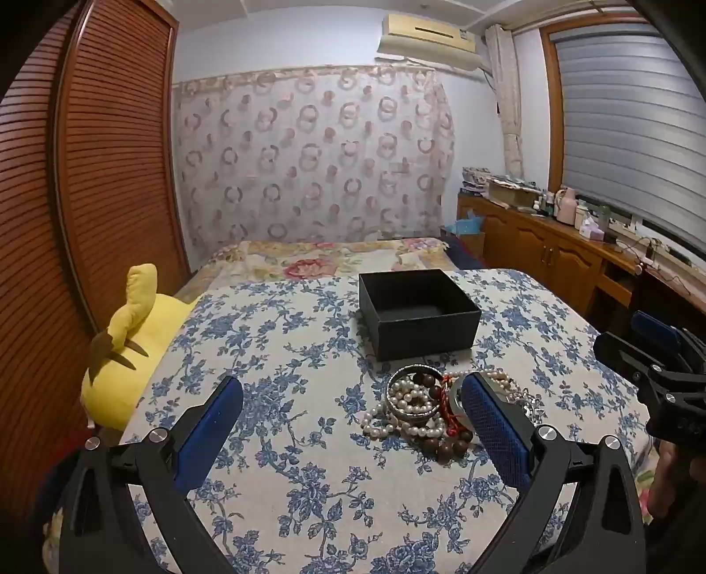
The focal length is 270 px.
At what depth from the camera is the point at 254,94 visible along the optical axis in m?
1.57

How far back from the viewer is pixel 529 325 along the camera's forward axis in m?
0.36

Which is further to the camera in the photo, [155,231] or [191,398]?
[155,231]

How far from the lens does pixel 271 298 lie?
1.464ft

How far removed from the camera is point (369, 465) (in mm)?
197

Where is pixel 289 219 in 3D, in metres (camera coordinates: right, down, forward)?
(-0.516, -0.669, 2.118)

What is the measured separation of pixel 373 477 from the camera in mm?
186

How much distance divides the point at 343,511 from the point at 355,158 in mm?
2228

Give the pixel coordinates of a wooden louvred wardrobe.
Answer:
(88, 176)

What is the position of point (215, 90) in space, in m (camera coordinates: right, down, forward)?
(-1.095, -1.672, 1.463)

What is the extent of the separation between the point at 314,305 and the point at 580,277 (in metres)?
1.43

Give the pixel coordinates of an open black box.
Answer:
(417,311)

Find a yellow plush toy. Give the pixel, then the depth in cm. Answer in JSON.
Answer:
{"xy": [128, 348], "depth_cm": 42.9}

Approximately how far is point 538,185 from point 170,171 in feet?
8.12

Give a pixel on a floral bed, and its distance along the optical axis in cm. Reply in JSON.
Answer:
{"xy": [326, 256], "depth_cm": 139.3}

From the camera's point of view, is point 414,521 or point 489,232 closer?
point 414,521

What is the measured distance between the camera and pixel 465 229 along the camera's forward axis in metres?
1.92

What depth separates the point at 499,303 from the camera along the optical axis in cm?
41.9

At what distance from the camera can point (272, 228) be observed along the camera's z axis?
2.13 m

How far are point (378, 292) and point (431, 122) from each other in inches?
85.41

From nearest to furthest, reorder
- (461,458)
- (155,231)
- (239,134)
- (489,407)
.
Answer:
(489,407) → (461,458) → (155,231) → (239,134)
